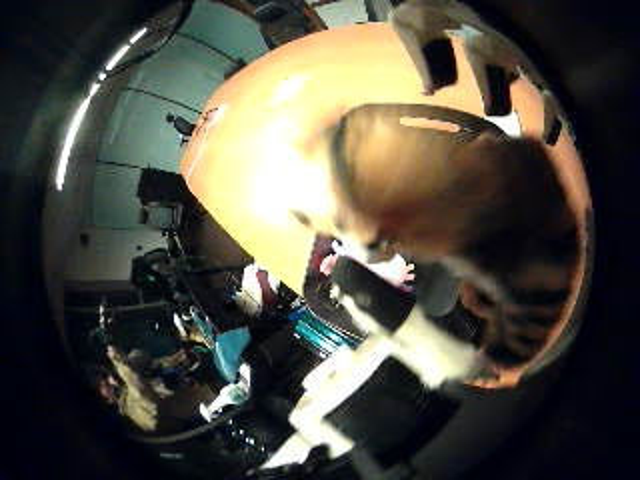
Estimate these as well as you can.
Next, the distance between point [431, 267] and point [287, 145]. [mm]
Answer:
526 millimeters.
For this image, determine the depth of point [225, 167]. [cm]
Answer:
65.1 centimeters.
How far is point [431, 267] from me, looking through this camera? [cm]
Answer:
24.9 centimeters.
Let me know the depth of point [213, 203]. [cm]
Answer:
69.1 centimeters.
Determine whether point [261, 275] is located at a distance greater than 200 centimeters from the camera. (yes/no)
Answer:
No.
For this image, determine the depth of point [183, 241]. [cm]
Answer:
320.4 centimeters.
